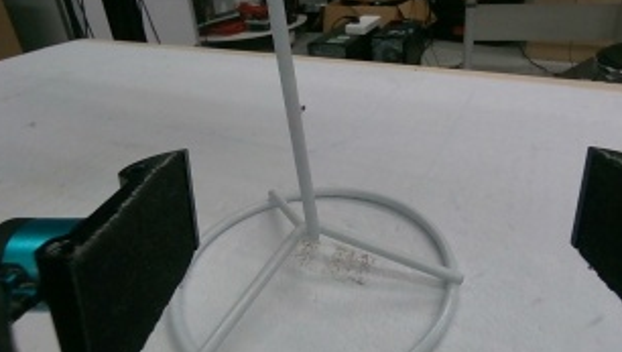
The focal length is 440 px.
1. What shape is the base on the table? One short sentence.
The base is a round ring with three spokes meeting at its center.
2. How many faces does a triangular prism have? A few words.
Five faces
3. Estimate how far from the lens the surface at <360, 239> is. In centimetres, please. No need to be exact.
23 cm.
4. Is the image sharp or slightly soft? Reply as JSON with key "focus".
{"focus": "slightly soft"}
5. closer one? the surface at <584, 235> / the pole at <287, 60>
The surface at <584, 235>.
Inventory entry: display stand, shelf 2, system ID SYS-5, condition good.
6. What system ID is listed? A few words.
SYS-5
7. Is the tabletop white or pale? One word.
Yes
